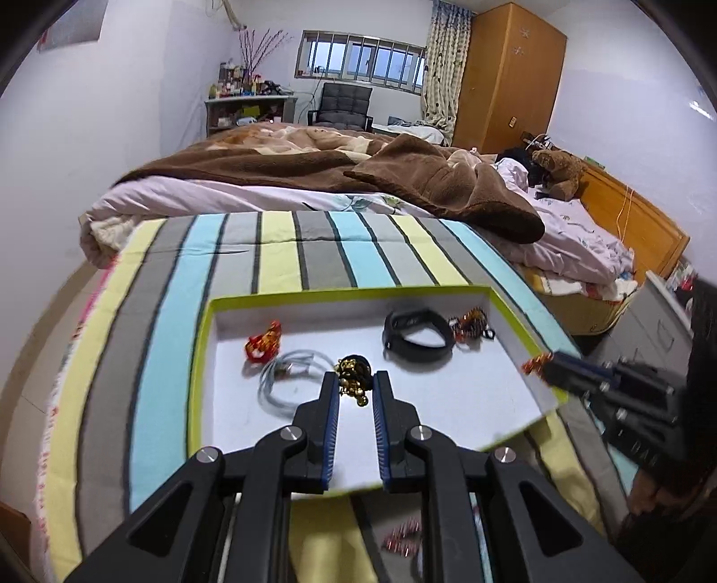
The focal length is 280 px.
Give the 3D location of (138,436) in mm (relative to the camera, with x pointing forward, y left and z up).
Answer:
(134, 151, -89)

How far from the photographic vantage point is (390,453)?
0.238 ft

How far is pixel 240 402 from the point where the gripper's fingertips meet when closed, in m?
0.096

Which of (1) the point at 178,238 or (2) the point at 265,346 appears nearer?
(2) the point at 265,346

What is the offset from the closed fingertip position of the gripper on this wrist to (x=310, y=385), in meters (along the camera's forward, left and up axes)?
(0.064, 0.032, -0.021)

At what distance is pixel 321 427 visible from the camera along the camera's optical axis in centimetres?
8.3

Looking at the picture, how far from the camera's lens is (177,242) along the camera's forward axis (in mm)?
298

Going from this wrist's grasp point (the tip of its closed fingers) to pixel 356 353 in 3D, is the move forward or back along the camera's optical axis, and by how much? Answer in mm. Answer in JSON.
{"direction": "forward", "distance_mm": 93}

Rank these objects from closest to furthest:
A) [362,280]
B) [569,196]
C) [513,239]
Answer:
[362,280] < [513,239] < [569,196]

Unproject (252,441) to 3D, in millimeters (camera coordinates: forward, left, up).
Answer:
(156, 66, -86)

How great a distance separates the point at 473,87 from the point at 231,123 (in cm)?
207.3

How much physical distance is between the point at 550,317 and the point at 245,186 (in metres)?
0.617

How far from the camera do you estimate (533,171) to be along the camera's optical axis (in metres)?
1.211

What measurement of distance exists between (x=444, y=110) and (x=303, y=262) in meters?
2.536

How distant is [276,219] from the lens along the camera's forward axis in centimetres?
36.1

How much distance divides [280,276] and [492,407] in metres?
0.241

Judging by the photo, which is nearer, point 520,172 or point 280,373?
point 280,373

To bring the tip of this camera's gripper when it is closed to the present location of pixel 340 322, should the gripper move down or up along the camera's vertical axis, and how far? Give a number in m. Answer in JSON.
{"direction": "up", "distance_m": 0.023}

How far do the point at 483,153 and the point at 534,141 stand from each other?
0.429 metres

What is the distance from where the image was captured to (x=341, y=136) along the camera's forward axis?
100.4 centimetres

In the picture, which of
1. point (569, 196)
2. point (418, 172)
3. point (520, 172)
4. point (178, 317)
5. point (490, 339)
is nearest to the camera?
point (178, 317)

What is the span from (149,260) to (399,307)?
0.986 ft

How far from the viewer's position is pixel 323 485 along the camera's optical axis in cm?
6.5

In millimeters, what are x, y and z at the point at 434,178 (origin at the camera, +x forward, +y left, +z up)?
(646, -210, 342)

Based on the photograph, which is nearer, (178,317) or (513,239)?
(178,317)

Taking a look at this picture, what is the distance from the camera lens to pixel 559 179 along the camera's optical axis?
1.114 m

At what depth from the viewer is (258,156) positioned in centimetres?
62.5
